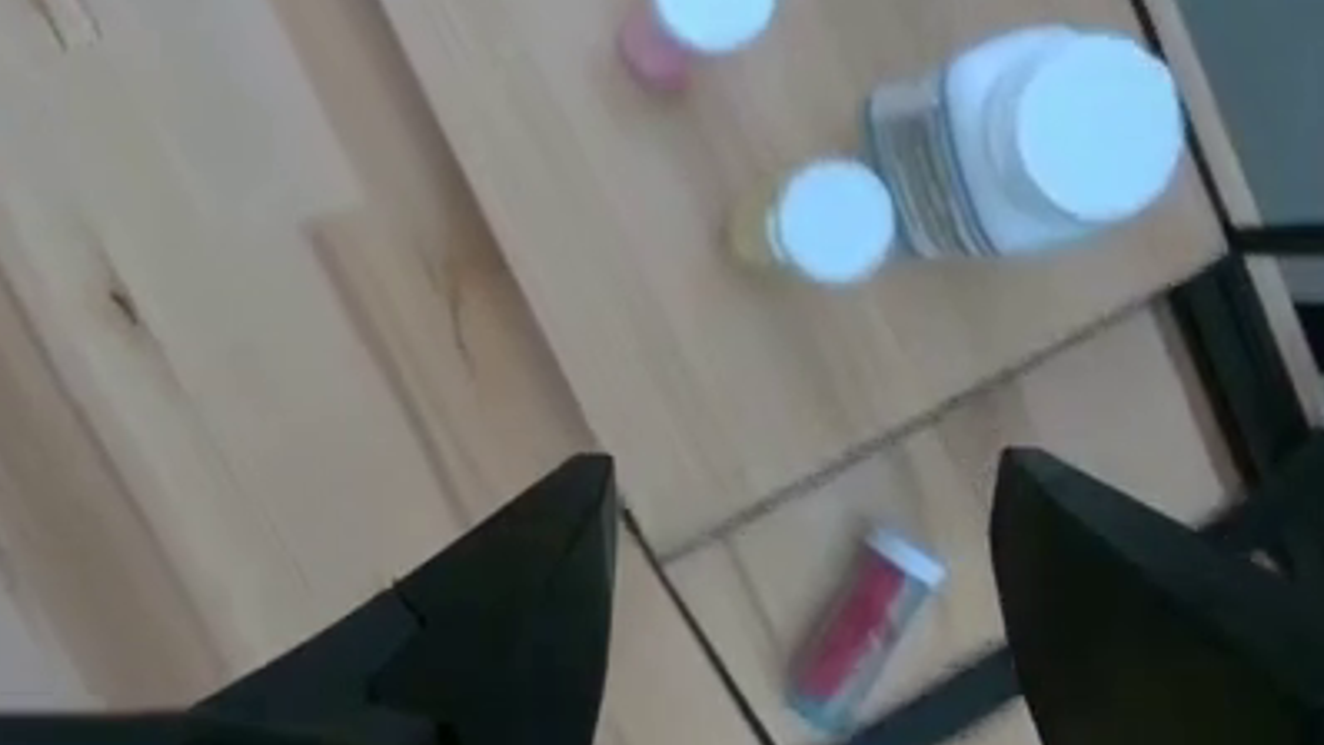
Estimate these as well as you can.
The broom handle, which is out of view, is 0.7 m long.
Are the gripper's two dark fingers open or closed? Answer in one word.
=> Open
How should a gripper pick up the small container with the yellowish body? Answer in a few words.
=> Grip gently around its sides.
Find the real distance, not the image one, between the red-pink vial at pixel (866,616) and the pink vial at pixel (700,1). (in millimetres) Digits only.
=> 203
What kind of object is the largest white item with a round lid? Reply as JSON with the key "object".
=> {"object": "bottle"}
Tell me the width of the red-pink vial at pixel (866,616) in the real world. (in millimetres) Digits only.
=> 26
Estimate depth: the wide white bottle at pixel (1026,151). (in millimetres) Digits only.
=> 222
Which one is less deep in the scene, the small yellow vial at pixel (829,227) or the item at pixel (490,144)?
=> small yellow vial
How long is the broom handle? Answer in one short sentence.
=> The broom handle is 0.7 m long.
